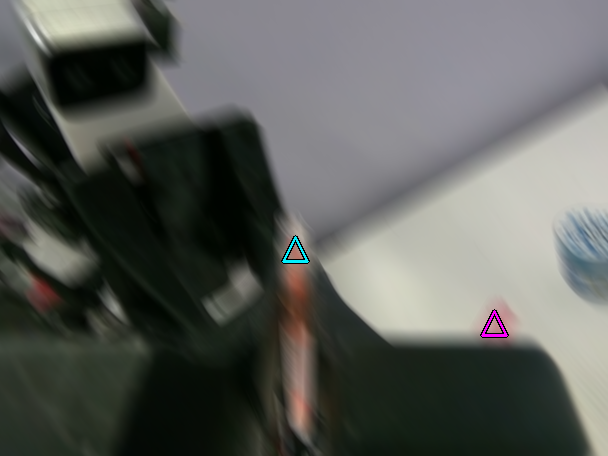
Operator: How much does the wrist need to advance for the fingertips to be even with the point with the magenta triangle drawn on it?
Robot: The point with the magenta triangle drawn on it: 11.4 cm.
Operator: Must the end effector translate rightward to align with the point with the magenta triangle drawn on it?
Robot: yes
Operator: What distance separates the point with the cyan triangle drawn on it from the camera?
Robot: Around 11.6 cm.
